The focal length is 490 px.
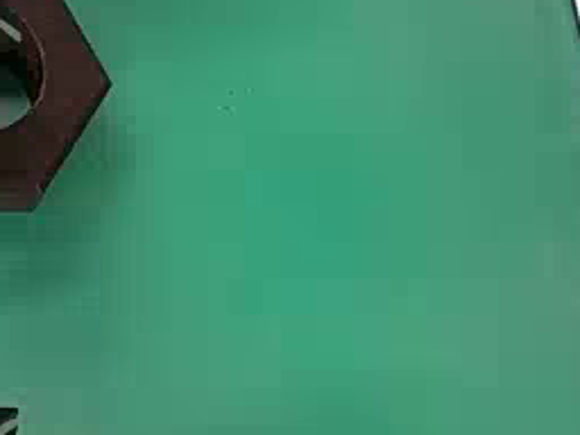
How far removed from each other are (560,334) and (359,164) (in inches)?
8.98

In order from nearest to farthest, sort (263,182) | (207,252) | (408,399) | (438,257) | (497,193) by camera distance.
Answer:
(207,252) < (263,182) < (408,399) < (438,257) < (497,193)

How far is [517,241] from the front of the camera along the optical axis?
384 millimetres

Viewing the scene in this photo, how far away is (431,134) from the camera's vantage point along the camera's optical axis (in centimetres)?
35.0

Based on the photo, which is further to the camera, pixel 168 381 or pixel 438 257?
pixel 438 257

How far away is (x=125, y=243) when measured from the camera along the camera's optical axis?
22.8 cm

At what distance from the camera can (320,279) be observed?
28.4cm

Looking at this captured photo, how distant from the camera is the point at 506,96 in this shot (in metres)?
0.398

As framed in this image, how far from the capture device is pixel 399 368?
1.005ft

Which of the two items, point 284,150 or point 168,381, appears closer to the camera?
point 168,381

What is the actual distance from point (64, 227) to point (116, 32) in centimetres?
10.2

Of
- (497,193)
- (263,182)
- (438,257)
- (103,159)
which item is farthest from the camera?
(497,193)

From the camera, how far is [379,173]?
319 millimetres

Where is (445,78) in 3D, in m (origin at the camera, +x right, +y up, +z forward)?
(0.111, 0.101, 0.364)

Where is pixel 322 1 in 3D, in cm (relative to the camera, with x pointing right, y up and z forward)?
(2.0, 13.6, 31.2)

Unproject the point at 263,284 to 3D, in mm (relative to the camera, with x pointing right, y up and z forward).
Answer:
(-15, -36, 264)

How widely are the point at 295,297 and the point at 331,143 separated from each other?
0.316 ft

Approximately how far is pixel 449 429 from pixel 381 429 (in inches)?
2.31

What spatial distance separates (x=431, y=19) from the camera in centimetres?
36.5

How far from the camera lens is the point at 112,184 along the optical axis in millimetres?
229

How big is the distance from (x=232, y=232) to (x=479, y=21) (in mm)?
275

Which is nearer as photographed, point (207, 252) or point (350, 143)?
point (207, 252)
